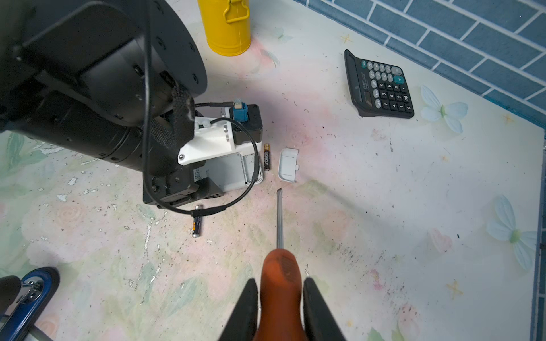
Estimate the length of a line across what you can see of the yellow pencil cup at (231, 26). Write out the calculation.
Real size ≈ 8.4 cm
Edges: (204, 28), (250, 26)
Size in the image = √((250 − 204)² + (28 − 26)²) = 46 px
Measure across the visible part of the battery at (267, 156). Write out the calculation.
Real size ≈ 4.6 cm
Edges: (267, 143), (267, 170)
Size in the image = 170 − 143 = 27 px
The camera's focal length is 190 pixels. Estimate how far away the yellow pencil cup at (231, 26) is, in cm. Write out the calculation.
Distance from the camera = focal length × real size / size in the image = 190 × 8.4 / 46 = 34.7 cm
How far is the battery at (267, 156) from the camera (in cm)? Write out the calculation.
Distance from the camera = focal length × real size / size in the image = 190 × 4.6 / 27 = 32.4 cm
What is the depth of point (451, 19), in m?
0.38
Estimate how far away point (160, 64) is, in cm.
10.9
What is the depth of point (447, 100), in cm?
41.0
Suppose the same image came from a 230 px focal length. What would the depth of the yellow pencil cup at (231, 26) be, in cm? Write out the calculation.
Distance from the camera = focal length × real size / size in the image = 230 × 8.4 / 46 = 42.0 cm
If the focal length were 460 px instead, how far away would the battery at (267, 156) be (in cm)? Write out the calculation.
Distance from the camera = focal length × real size / size in the image = 460 × 4.6 / 27 = 78.4 cm
